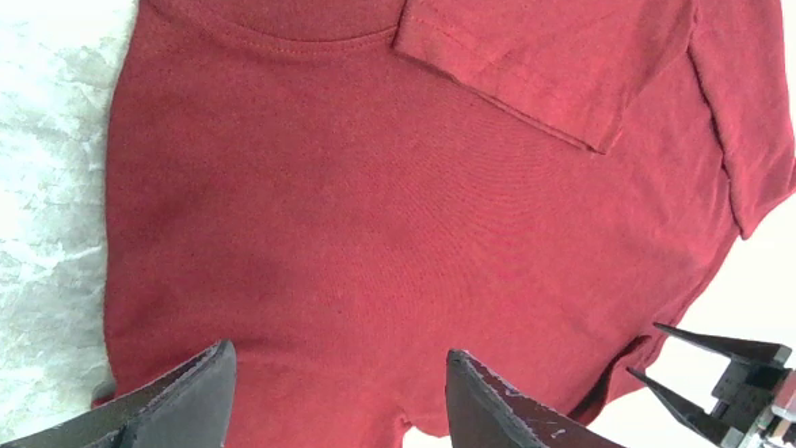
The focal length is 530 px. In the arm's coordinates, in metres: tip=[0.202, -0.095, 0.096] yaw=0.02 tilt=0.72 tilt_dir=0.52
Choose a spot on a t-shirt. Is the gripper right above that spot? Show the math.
T-shirt: at (379, 169)
Spot straight below the gripper: (213, 246)
Error right in the image ≈ 0.080 m
Error up in the image ≈ 0.015 m
Image right, in the arm's axes = (cos(yaw), sin(yaw)) = (cos(0.02), sin(0.02)) = (1.000, 0.020)
Image up, in the arm's axes = (-sin(yaw), cos(yaw)) = (-0.020, 1.000)
Move = error right × image right + error up × image up = 0.080 × (1.000, 0.020) + 0.015 × (-0.020, 1.000) = (0.080, 0.017) m
Goal = tip + move = (0.202, -0.095) + (0.080, 0.017) = (0.282, -0.078) m
Length of the move = √(0.080² + 0.017²) = 0.082 m
Lined up (within 0.02 m)? 0.082 ≥ 0.02, so no
